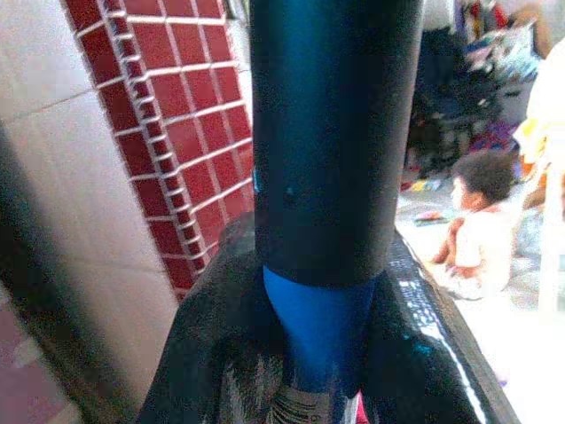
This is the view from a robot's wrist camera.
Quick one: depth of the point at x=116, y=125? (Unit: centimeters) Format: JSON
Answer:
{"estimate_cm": 38.6}
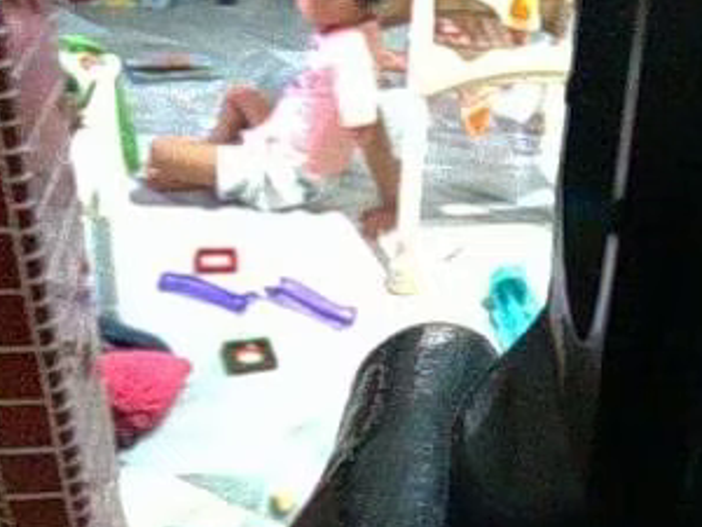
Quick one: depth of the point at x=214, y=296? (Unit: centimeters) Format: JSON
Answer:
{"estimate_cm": 153.9}
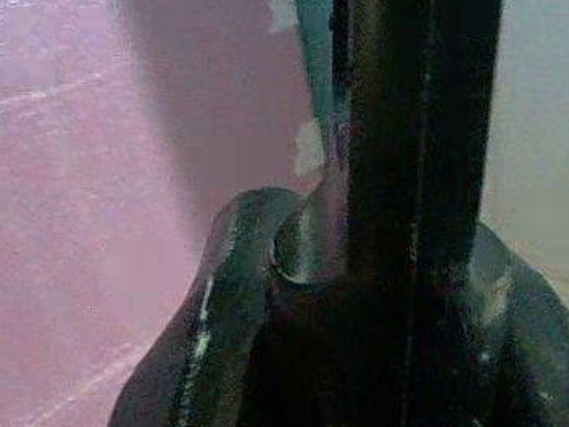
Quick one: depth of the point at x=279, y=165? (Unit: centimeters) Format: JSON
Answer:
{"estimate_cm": 45.2}
